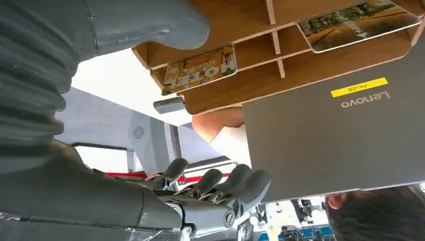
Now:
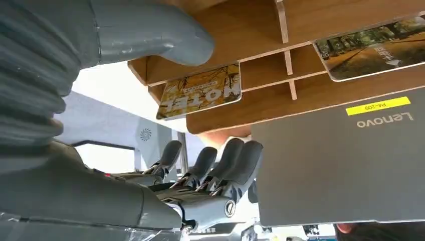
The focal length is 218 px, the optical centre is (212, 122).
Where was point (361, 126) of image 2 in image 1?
[345, 106]
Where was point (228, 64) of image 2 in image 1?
[223, 46]
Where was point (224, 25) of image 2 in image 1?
[218, 11]
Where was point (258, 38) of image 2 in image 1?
[249, 21]
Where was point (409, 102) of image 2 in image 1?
[386, 82]
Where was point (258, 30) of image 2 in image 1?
[249, 15]
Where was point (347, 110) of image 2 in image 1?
[332, 92]
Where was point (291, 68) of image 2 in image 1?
[279, 48]
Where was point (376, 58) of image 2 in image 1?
[349, 33]
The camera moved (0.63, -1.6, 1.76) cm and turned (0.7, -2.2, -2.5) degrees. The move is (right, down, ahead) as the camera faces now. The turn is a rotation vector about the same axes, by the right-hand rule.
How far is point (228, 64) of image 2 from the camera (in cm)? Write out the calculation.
In image 1: (223, 46)
Lens distortion: small
With the camera's turn undone = (223, 46) rotated by (-0.7, 2.2, 2.5) degrees = (235, 49)
Shift in y = 49 - 64 = -15 px
Pixels from centre = 49 - 122 = -73 px
Depth = (focal length × move down - pixels from centre × move ahead) / shift = (218 × (-1.6) - (-73) × 1.76) / (-15) = (-348.8 - (-128.48)) / (-15) = -220.32 / (-15) = 14.7 cm
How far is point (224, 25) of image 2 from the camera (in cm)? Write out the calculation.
In image 1: (218, 11)
Lens distortion: small
With the camera's turn undone = (218, 11) rotated by (-0.7, 2.2, 2.5) degrees = (231, 15)
Shift in y = 15 - 25 = -10 px
Pixels from centre = 15 - 122 = -107 px
Depth = (focal length × move down - pixels from centre × move ahead) / shift = (218 × (-1.6) - (-107) × 1.76) / (-10) = (-348.8 - (-188.32)) / (-10) = -160.48 / (-10) = 16.0 cm
